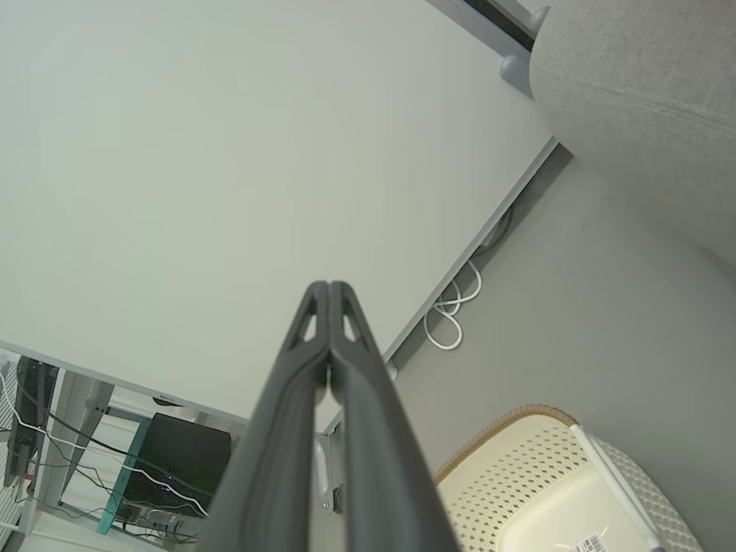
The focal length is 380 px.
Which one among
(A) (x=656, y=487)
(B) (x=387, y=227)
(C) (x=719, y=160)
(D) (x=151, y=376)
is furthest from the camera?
(D) (x=151, y=376)

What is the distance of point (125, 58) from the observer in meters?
0.53

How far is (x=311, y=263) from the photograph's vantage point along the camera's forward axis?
2.487 ft

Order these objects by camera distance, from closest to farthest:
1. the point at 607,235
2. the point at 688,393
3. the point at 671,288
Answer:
the point at 688,393
the point at 671,288
the point at 607,235

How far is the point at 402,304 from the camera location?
0.85 metres

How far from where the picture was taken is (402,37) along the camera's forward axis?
585 mm

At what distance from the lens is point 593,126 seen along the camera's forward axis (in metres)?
0.32

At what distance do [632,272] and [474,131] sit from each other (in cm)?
33.7

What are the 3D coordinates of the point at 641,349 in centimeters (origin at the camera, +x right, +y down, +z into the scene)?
(35.8, 9.7, 51.7)

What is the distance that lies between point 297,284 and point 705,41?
2.216 feet

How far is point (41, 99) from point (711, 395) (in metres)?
0.99

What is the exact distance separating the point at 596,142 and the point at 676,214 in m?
0.08

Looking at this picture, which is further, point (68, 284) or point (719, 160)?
point (68, 284)

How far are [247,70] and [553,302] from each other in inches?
24.89

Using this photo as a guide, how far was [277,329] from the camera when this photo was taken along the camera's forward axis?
82.7 cm

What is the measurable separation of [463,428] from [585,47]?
628mm

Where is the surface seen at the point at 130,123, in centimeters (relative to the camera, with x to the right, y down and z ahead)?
(-39.0, -25.1, 57.4)

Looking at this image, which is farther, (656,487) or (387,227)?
(387,227)

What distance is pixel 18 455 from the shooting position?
106.3cm

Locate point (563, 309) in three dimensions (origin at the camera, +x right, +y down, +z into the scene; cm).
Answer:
(31.9, 5.5, 64.3)

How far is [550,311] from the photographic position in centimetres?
66.5

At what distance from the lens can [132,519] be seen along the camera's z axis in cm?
145.6

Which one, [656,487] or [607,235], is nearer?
[656,487]
